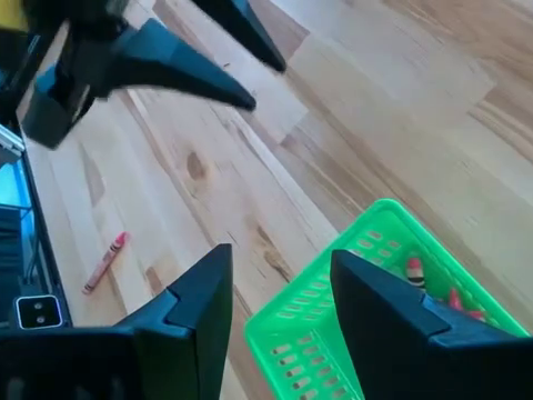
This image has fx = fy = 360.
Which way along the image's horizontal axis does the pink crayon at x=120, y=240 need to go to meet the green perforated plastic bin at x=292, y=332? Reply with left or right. right
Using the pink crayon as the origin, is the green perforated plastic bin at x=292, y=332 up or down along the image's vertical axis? down
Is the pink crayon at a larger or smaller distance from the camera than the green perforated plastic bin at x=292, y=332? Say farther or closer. farther
